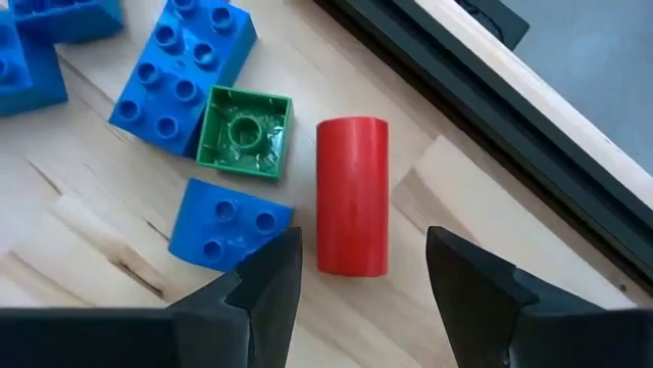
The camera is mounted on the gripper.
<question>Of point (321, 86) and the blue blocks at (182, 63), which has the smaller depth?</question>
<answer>the blue blocks at (182, 63)</answer>
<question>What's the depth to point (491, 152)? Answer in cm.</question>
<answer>That's 15.2 centimetres.</answer>
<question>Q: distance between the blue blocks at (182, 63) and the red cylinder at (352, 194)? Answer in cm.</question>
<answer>My estimate is 8.5 centimetres.</answer>
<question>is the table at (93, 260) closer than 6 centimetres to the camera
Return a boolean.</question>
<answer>false</answer>
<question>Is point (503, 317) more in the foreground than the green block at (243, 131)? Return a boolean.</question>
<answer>true</answer>
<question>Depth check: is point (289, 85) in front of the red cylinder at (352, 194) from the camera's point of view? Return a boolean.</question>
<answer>false</answer>
